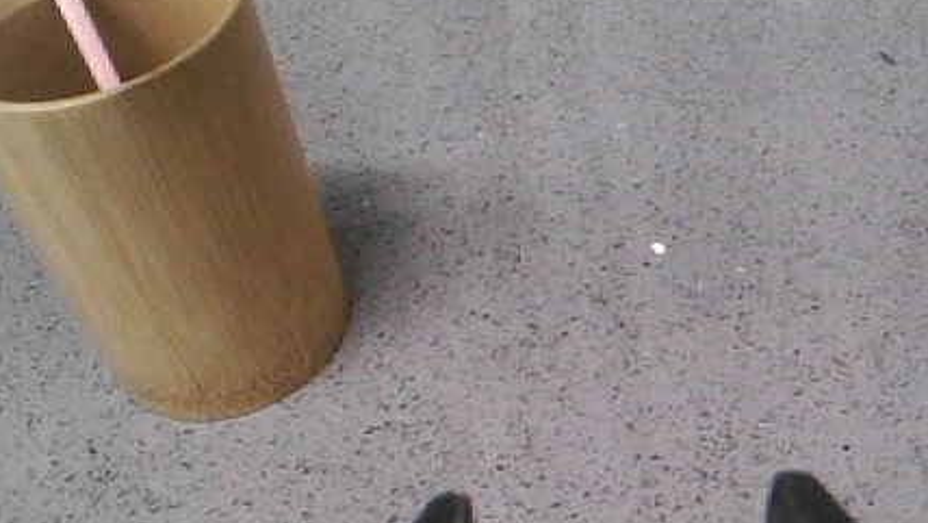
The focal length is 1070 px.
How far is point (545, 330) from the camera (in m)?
0.367
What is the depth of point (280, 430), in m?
0.340
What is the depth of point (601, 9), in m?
0.500
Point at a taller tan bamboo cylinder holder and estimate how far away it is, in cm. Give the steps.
Position in the image: (159, 194)
Edges: (36, 246), (282, 91)
Span in pixels = √((282 − 36)² + (246 − 91)²) = 291 px
True span ≈ 7.6 cm
Depth = focal length × true span / span in pixels = 1070 × 7.6 / 291 = 27.9 cm
